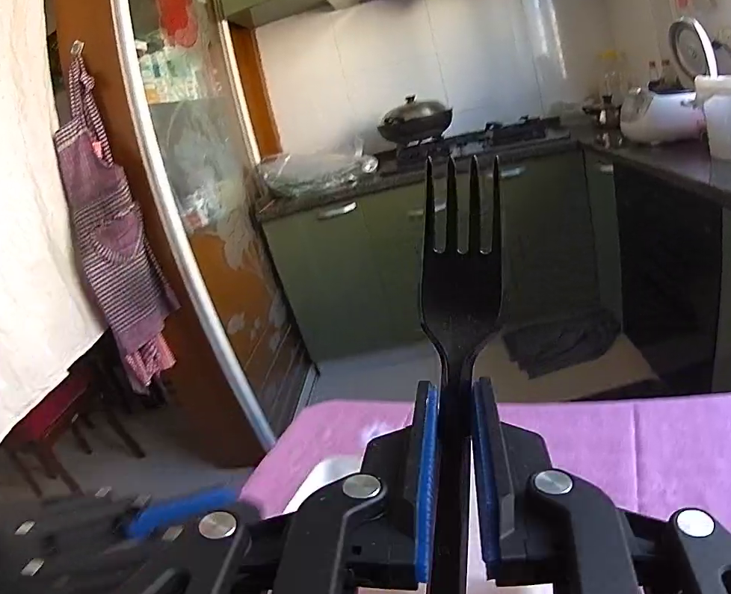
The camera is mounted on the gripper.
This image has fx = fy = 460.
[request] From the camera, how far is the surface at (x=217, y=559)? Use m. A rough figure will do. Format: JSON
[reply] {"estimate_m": 0.06}
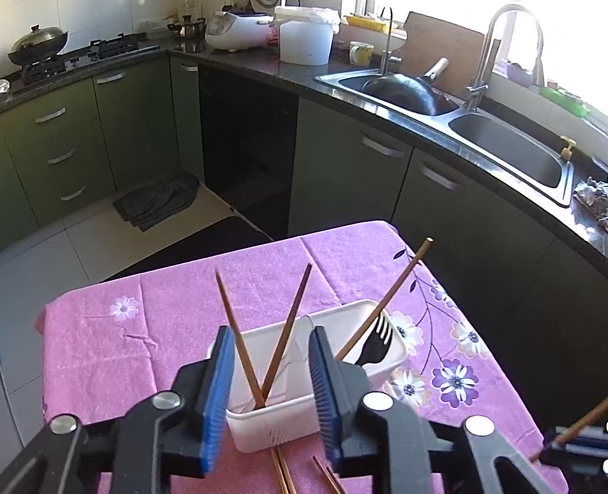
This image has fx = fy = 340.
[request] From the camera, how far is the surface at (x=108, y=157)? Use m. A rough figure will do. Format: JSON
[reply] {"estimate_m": 1.46}
